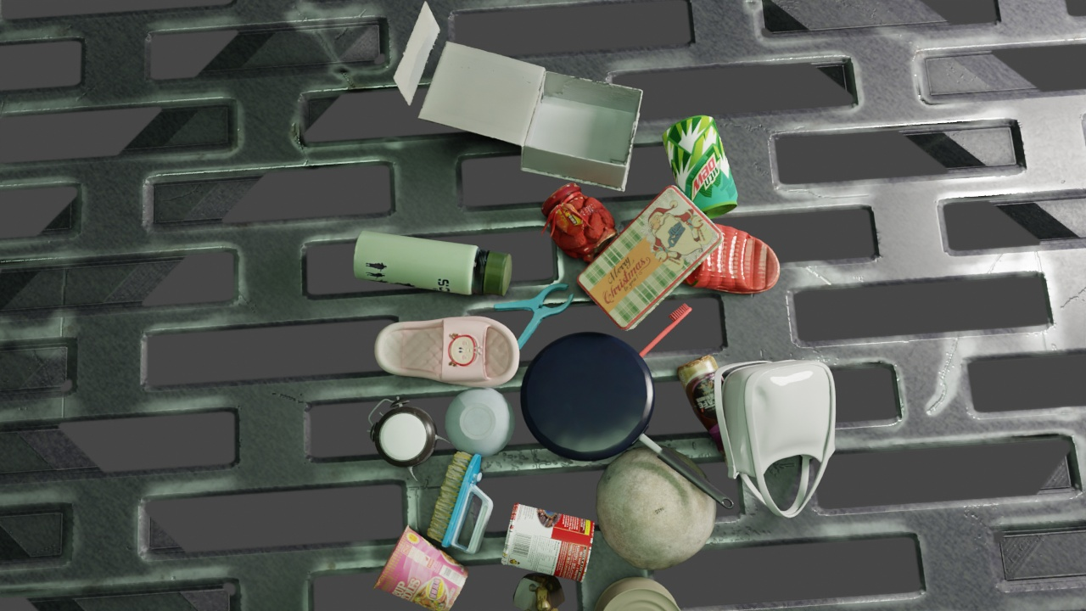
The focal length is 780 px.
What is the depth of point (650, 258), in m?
1.128
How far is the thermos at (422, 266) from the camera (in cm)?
118.1
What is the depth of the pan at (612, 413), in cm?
111.7
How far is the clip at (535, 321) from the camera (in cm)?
119.4
